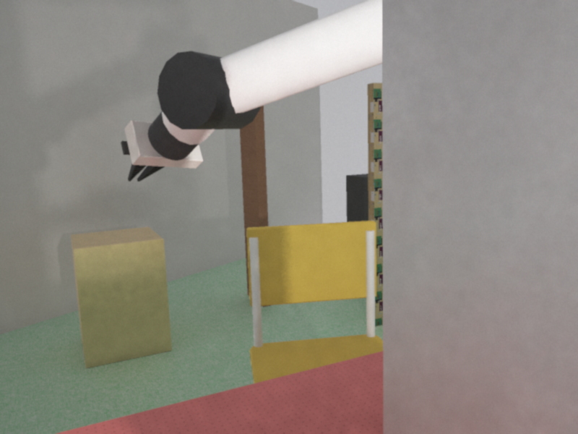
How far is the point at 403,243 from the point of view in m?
0.339

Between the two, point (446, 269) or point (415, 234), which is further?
point (415, 234)

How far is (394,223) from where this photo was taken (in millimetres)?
351

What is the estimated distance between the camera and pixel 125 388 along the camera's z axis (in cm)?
231.8

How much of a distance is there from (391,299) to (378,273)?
2.609 m

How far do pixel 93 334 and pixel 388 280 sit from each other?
2.470 metres

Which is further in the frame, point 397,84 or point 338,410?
point 338,410

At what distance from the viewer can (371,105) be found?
2772 mm

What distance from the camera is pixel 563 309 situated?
199 millimetres

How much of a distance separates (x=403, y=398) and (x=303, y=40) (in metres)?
0.391

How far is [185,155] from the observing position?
27.97 inches

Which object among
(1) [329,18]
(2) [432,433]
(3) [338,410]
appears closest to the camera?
(2) [432,433]

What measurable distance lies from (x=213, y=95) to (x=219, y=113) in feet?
0.082

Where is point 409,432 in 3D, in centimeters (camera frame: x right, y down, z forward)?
(8.4, 15.1, 35.0)

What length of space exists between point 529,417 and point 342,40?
430 millimetres

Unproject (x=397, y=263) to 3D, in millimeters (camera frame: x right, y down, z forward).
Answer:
(76, 33, 351)

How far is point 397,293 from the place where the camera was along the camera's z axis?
0.353 meters

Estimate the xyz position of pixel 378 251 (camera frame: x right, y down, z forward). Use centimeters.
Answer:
(52.3, 20.0, 290.1)

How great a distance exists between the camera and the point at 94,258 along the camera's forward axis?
2.482 m

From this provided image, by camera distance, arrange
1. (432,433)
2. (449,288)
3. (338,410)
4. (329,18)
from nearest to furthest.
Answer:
(449,288), (432,433), (329,18), (338,410)

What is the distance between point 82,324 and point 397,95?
2511 mm

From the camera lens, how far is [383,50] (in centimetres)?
35.0

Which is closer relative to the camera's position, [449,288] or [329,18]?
[449,288]
